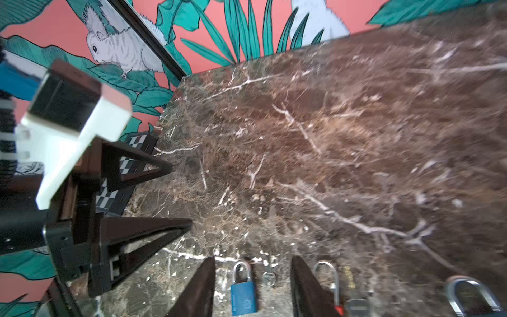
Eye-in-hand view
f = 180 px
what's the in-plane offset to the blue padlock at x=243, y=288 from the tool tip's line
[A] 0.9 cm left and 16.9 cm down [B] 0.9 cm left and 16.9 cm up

A

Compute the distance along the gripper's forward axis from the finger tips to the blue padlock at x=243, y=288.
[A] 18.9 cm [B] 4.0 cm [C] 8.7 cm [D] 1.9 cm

C

